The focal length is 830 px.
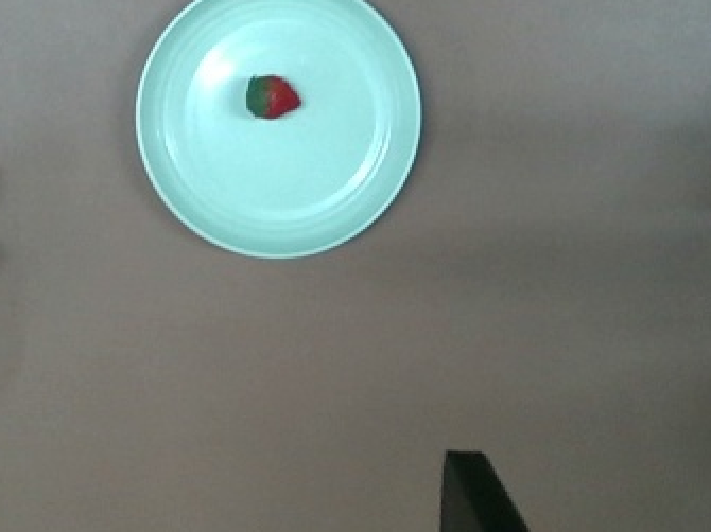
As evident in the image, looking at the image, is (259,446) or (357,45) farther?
(259,446)

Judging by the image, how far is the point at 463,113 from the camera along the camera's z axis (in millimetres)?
600

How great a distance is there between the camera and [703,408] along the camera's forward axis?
0.672 metres

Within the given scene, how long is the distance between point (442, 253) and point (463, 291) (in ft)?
0.110

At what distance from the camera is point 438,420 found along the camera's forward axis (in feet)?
2.147

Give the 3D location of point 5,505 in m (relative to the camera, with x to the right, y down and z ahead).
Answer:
(-0.278, 0.190, 0.641)

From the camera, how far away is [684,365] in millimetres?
662

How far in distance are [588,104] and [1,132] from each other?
42.8 centimetres

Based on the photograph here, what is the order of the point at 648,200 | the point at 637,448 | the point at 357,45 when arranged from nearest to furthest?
the point at 357,45
the point at 648,200
the point at 637,448

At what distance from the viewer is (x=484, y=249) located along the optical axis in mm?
625

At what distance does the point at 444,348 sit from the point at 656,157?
0.682 feet

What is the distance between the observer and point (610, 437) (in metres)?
0.670

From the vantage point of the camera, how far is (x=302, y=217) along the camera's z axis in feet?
1.957

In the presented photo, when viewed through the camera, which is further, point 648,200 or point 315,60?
point 648,200

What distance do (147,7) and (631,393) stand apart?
462 mm

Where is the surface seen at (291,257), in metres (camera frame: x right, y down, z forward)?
(-0.047, -0.007, 0.592)

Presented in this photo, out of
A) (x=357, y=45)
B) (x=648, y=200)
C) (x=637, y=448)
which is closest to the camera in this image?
(x=357, y=45)

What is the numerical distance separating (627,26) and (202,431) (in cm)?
43.3

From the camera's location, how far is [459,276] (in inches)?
24.74

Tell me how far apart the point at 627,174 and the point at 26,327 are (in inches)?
18.15

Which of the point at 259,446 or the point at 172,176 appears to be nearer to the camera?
the point at 172,176

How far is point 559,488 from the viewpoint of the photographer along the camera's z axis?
67.7cm

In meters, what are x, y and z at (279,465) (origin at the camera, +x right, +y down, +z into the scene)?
(-0.061, 0.153, 0.652)
